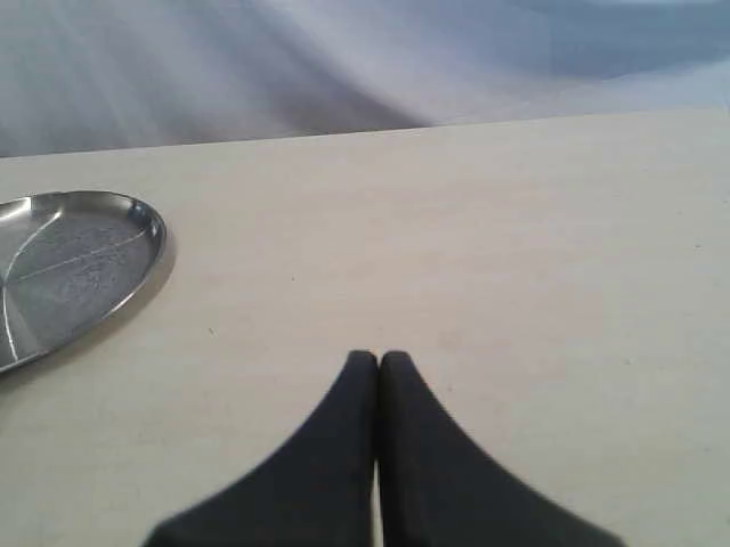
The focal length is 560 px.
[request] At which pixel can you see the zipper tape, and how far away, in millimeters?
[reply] The camera can't see the zipper tape from here.
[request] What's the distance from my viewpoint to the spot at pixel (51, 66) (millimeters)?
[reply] ~1071 mm
